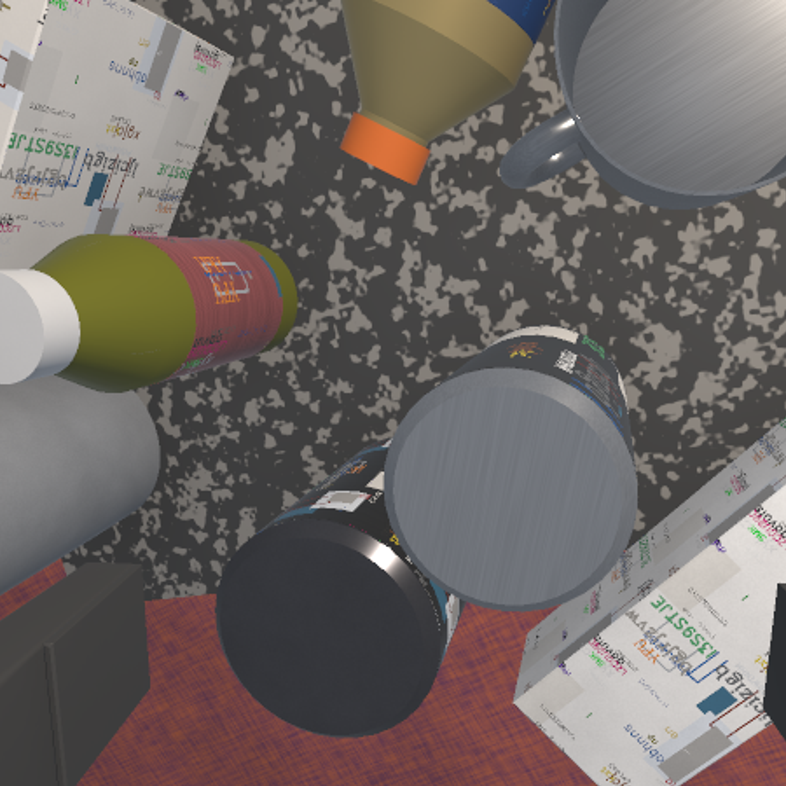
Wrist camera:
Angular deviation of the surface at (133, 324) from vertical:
25°
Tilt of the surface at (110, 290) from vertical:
25°
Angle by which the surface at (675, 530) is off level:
90°
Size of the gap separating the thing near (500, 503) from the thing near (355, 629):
8mm
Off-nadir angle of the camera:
20°
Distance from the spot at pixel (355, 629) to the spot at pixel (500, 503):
66mm
